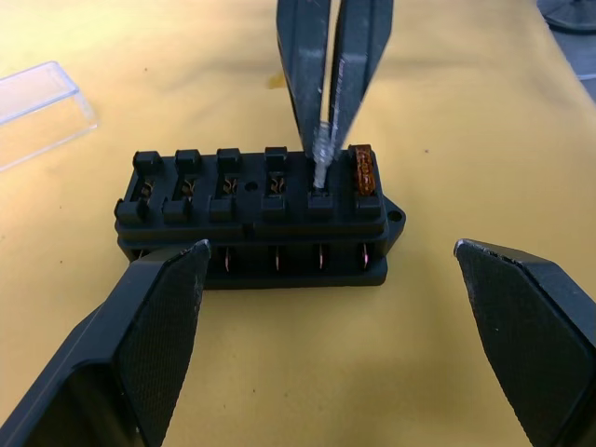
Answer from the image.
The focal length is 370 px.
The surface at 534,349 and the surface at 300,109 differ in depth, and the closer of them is the surface at 534,349.
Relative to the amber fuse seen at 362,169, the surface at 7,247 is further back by 26 mm.
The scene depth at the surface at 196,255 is 95 mm.
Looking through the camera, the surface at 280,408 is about 109 mm away.
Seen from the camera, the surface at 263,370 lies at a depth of 115 mm.
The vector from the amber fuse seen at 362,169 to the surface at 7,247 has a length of 143 mm.
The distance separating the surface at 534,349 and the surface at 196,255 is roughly 77 mm.
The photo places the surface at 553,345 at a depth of 64 mm.
